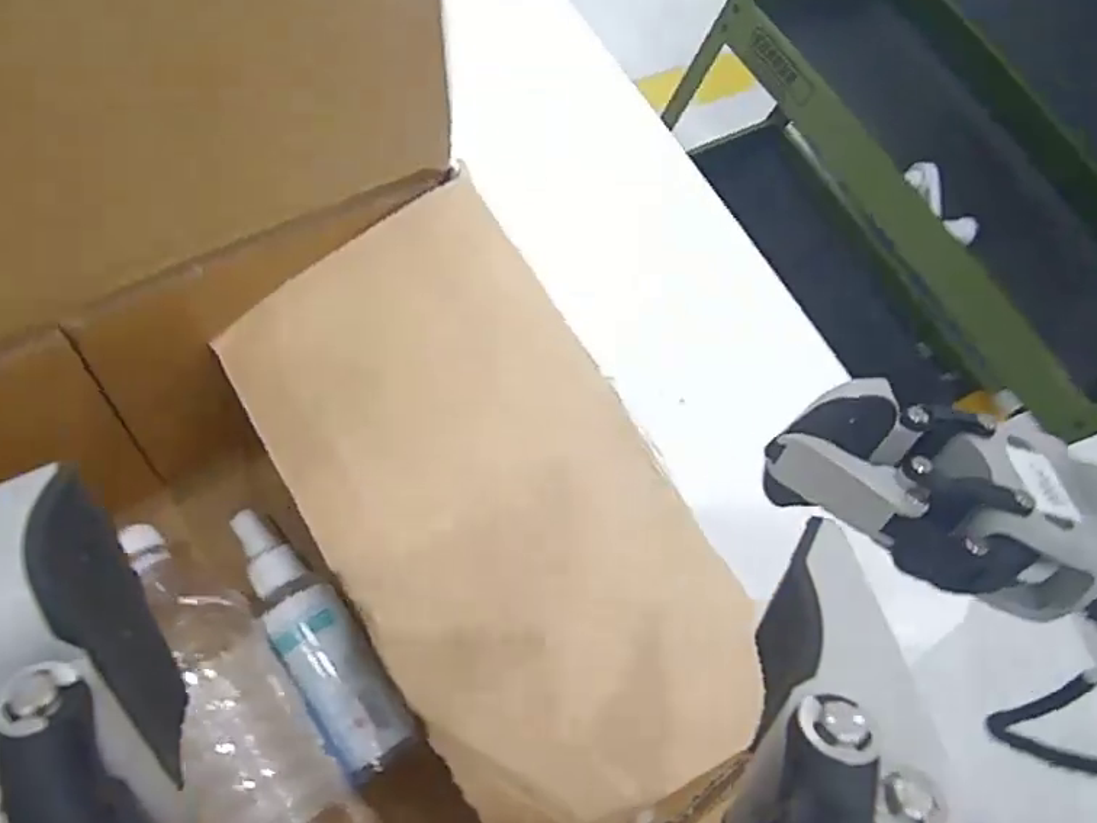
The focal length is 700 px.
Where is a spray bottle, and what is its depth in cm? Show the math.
Location: (318, 664)
Edges: (238, 512), (388, 762)
Size in the image = sqrt((388 - 238)^2 + (762 - 512)^2) = 292 px
Actual size ≈ 13.7 cm
Depth = focal length * actual size / size in the image = 700 * 13.7 / 292 = 32.8 cm
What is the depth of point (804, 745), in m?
0.079
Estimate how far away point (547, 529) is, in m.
0.247
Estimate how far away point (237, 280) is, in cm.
26.5
